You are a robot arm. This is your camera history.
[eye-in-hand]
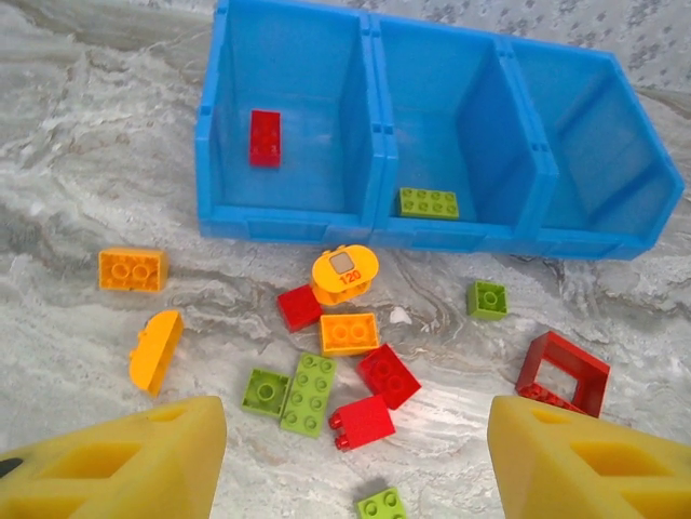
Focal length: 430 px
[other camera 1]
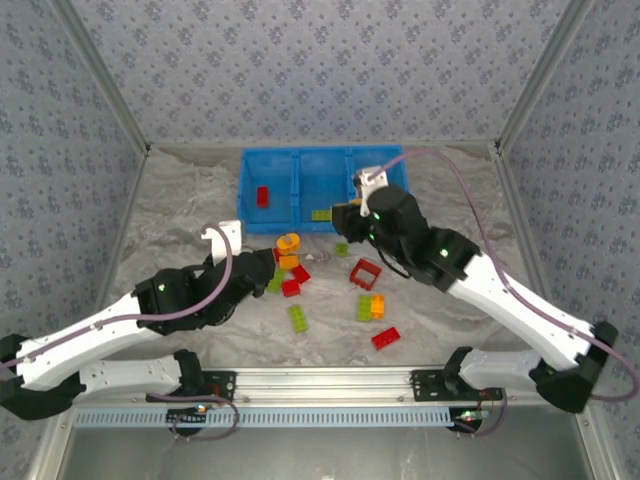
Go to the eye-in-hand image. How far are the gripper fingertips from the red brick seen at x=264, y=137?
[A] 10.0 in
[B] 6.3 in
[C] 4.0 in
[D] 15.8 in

[D] 15.8 in

